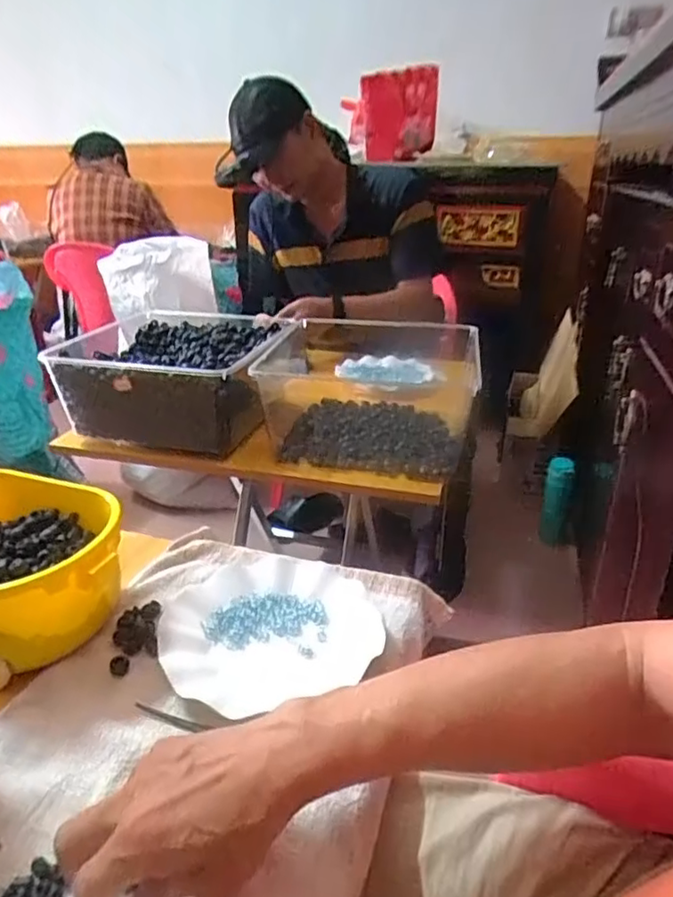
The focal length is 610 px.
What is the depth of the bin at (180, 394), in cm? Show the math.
Edges: (40, 360), (258, 392)
Physical size ≈ 36.7 cm
Apparent size = √((258 − 40)² + (392 − 360)²) = 220 px
Distance from the camera = focal length × physical size ÷ apparent size = 610 × 36.7 ÷ 220 = 101.8 cm
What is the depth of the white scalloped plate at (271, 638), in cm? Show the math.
Edges: (157, 637), (386, 637)
Physical size ≈ 21.1 cm
Apparent size = 386 − 157 = 229 px
Distance from the camera = focal length × physical size ÷ apparent size = 610 × 21.1 ÷ 229 = 56.2 cm
